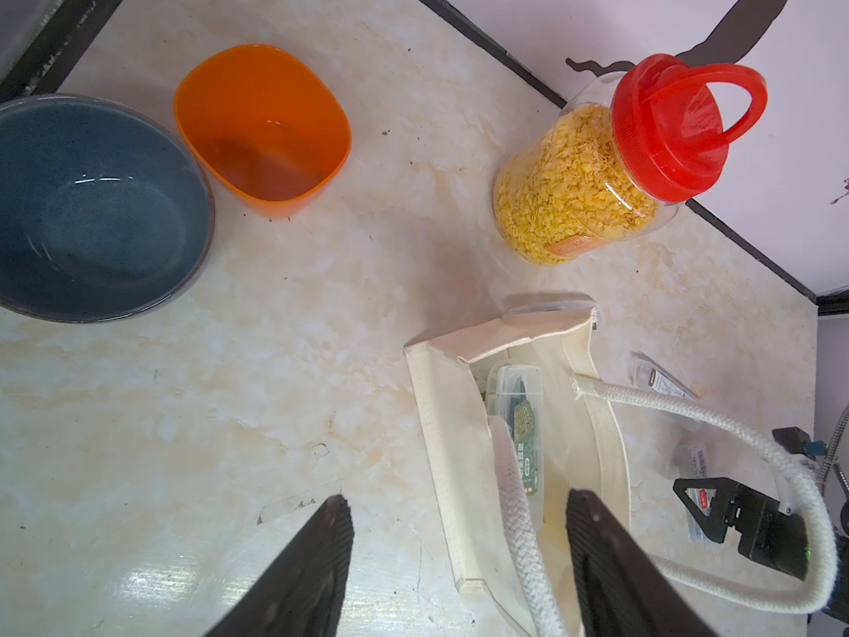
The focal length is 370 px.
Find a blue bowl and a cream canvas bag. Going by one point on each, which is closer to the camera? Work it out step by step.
Blue bowl: at (67, 197), depth ~ 27.6 cm
Cream canvas bag: at (585, 452), depth ~ 33.0 cm
Depths: 27.6 < 33.0
Answer: blue bowl
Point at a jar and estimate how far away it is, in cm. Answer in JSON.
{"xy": [633, 149], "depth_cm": 28.1}
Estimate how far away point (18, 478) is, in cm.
25.7
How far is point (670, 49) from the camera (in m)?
0.451
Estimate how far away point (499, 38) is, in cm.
49.2
